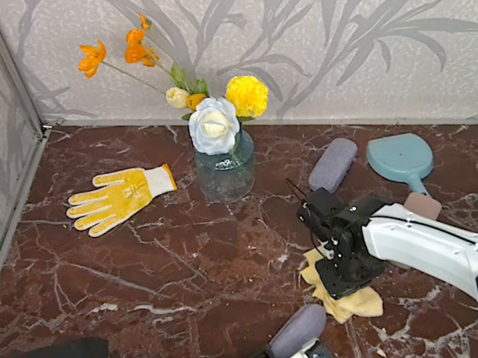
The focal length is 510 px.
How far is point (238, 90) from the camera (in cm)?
85.6
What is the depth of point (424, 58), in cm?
114.4
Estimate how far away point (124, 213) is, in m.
1.05
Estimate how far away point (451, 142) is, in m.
1.20
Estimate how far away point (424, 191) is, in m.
1.09
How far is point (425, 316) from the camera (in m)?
0.93
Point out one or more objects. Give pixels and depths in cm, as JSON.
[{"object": "yellow work glove", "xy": [116, 195], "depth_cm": 109.5}, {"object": "glass vase with flowers", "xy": [222, 143], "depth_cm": 78.0}]
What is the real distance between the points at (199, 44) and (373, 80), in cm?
40.9
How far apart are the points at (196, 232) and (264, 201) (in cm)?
15.9
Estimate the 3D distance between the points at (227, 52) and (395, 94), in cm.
41.6
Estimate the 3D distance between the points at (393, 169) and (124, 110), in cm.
65.1
